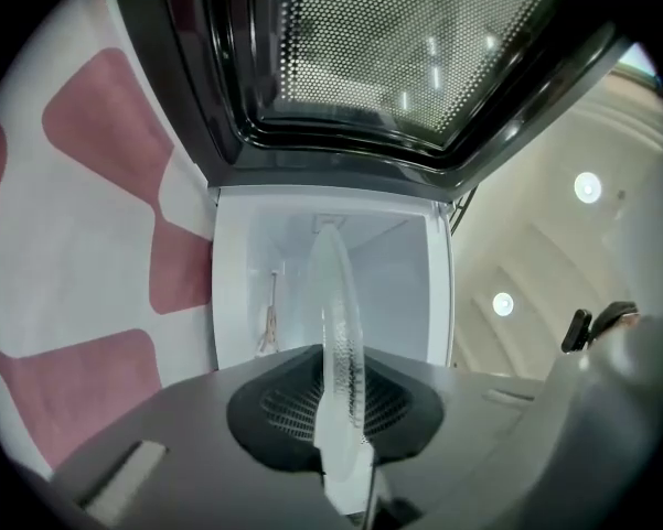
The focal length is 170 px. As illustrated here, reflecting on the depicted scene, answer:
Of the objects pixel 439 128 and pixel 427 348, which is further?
pixel 427 348

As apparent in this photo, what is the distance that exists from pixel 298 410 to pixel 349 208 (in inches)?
6.23

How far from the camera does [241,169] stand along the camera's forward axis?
0.103m

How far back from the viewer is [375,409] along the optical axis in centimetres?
7.4

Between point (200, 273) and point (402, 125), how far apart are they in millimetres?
195

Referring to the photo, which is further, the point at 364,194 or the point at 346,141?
the point at 364,194

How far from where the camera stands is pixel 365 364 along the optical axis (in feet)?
0.286

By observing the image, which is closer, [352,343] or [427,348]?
[352,343]

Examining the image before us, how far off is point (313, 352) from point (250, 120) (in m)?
0.151

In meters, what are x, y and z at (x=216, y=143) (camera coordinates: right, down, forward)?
(-0.072, -0.076, 0.079)

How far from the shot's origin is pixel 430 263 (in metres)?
0.162

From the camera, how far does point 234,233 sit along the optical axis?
0.131 metres

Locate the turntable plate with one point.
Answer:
[339,320]

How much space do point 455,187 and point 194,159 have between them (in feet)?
0.692

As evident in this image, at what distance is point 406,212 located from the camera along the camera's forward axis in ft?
0.523

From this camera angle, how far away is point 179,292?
0.304ft

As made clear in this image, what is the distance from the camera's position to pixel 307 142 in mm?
94

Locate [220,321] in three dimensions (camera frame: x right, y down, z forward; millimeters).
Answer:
(-96, 48, 124)
